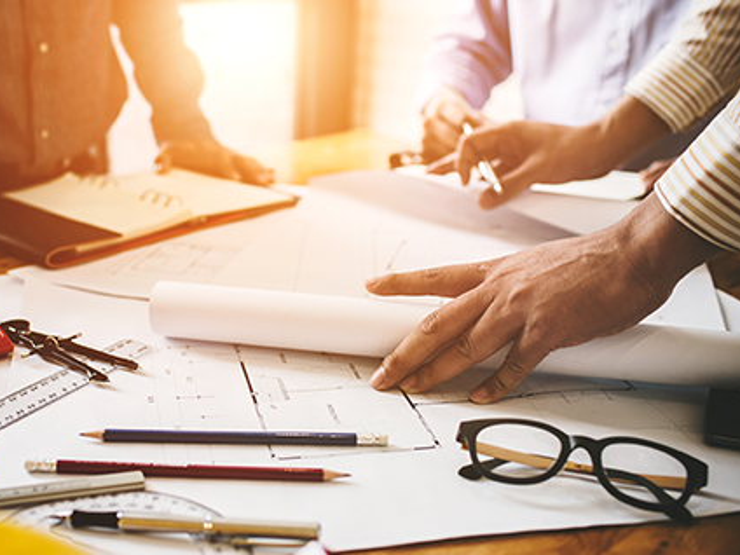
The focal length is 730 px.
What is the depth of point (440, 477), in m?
0.405
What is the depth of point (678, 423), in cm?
45.6
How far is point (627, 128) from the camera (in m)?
0.764
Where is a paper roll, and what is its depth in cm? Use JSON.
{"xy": [402, 318], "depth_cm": 50.9}
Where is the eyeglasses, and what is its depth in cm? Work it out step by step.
Pixel: (608, 459)
Edges: (456, 438), (705, 484)
Size in pixels = √((705 − 456)² + (484 − 438)²) = 253 px
Physical size ≈ 14.3 cm
Distance = focal length × physical size ÷ size in pixels = 730 × 14.3 ÷ 253 = 41.3 cm
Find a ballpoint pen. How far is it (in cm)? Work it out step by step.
Pixel: (191, 526)
Edges: (61, 519), (316, 529)
Size in pixels = √((316 − 61)² + (529 − 519)²) = 255 px
Physical size ≈ 12.5 cm
Distance = focal length × physical size ÷ size in pixels = 730 × 12.5 ÷ 255 = 35.8 cm
